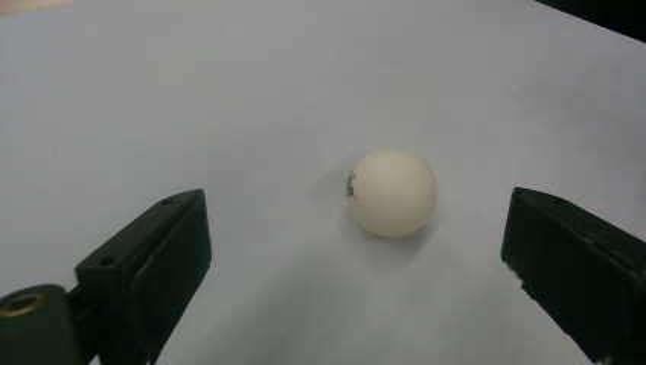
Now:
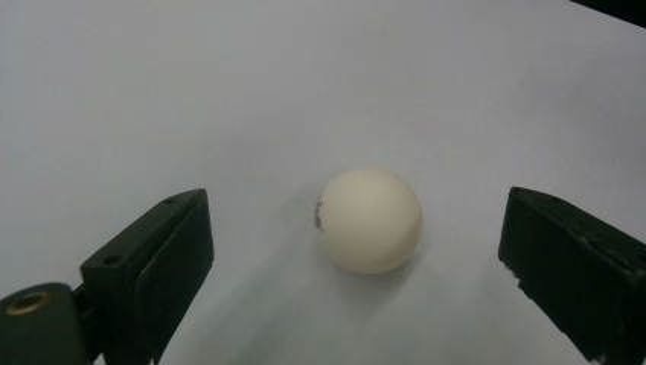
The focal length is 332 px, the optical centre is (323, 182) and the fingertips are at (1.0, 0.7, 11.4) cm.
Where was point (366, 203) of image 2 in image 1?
[392, 175]
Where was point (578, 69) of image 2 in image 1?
[577, 77]
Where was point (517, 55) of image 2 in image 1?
[520, 63]
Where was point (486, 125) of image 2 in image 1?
[493, 123]
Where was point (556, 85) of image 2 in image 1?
[557, 91]
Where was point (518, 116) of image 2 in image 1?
[522, 117]
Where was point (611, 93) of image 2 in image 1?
[608, 99]
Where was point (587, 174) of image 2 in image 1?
[584, 169]
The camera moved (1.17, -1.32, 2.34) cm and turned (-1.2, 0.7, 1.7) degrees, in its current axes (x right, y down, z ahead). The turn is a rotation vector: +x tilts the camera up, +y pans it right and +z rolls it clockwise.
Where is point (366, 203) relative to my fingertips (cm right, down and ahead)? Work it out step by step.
In image 1: (392, 175)
Lens distortion: small
With the camera's turn undone = (392, 175) rotated by (1.2, -0.7, -1.7) degrees = (387, 166)
Parallax in y = 166 - 203 = -37 px
Pixels from centre = 166 - 182 = -16 px
Depth = (focal length * move down - pixels from centre * move ahead) / parallax = (332 * (-1.32) - (-16) * 2.34) / (-37) = (-438.24 - (-37.44)) / (-37) = -400.8 / (-37) = 10.8 cm
Right of the camera = (x - centre x) * depth / focal length = (366 - 323) * 10.8 / 332 = 1.4 cm
Down from the camera = (y - centre y) * depth / focal length = (203 - 182) * 10.8 / 332 = 0.7 cm
Offset = (right, down, depth) - fingertips = (1.4, 0.7, 10.8) - (1.0, 0.7, 11.4) = (0.4, 0.0, -0.6) cm
Between the fingers? yes
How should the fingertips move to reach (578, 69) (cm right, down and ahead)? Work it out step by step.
In image 1: (577, 77)
Lens distortion: small
With the camera's turn undone = (577, 77) rotated by (1.2, -0.7, -1.7) degrees = (569, 63)
Parallax in x = 569 - 578 = -9 px, too small to triangulate
Depth by eye ≈ 24.5 cm
Right of the camera ≈ 19.0 cm
Down from the camera ≈ -8.5 cm
Offset = (right, down, depth) - fingertips = (19.0, -8.5, 24.5) - (1.0, 0.7, 11.4) = (18.0, -9.2, 13.1) cm
Between the fingers? no
